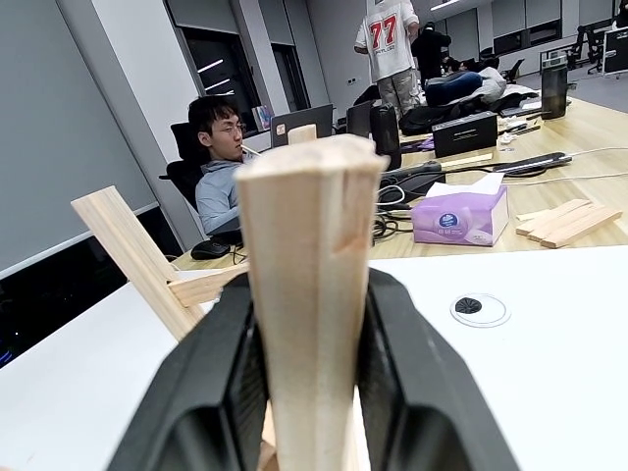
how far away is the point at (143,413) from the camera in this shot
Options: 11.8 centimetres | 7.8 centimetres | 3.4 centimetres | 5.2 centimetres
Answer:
5.2 centimetres
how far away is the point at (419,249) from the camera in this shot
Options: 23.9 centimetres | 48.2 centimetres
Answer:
48.2 centimetres
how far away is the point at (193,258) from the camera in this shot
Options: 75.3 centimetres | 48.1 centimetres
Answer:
75.3 centimetres
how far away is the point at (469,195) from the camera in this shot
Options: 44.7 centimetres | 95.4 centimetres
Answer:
44.7 centimetres
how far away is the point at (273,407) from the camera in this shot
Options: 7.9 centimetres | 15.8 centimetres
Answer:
7.9 centimetres
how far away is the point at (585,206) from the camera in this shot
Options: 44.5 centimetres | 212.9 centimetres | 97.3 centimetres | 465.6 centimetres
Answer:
44.5 centimetres
